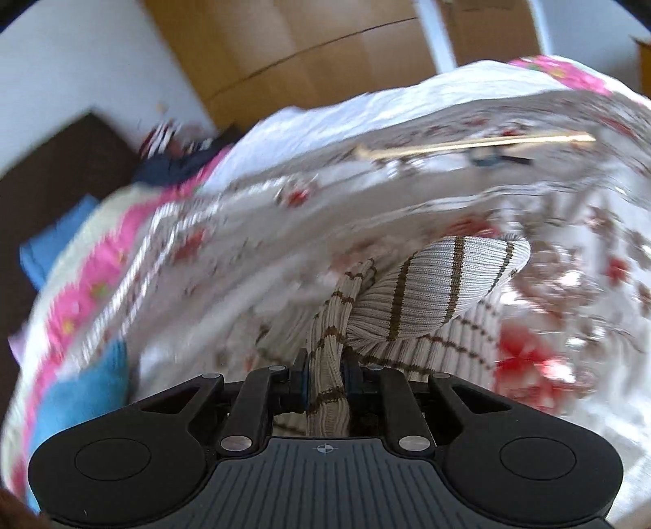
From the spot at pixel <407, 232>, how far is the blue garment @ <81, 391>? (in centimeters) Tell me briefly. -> distance from the spot at pixel <407, 232> to the blue garment @ <81, 391> is roughly 49.8 cm
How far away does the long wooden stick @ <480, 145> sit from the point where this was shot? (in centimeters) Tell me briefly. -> The camera is separated from the long wooden stick @ <480, 145> by 44.5 cm.
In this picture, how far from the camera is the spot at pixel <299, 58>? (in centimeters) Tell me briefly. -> Seen from the camera, the spot at pixel <299, 58> lies at a depth of 160.4 cm.
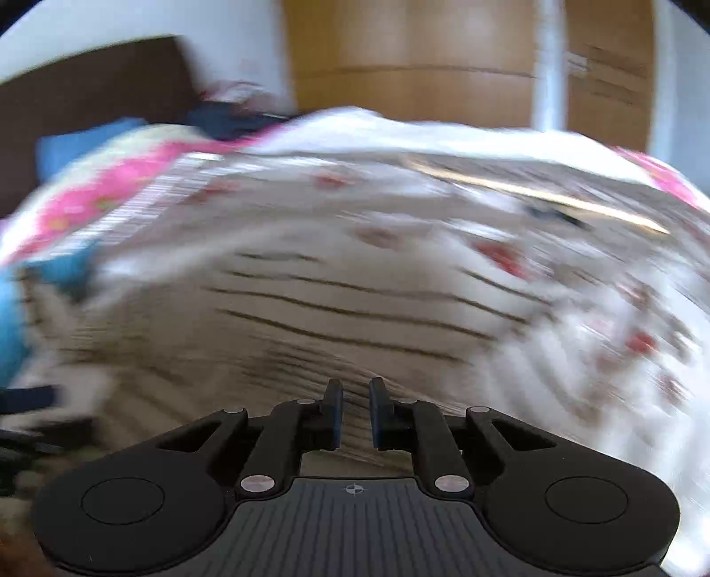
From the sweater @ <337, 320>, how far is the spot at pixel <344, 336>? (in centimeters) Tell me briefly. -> distance from the sweater @ <337, 320> to the spot at pixel <344, 336> is roughly 1.8 cm
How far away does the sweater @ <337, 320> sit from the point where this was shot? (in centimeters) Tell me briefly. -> The camera is separated from the sweater @ <337, 320> by 26.1 cm.
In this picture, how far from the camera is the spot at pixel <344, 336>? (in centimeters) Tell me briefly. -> Seen from the camera, the spot at pixel <344, 336> lies at a depth of 24.8 cm.
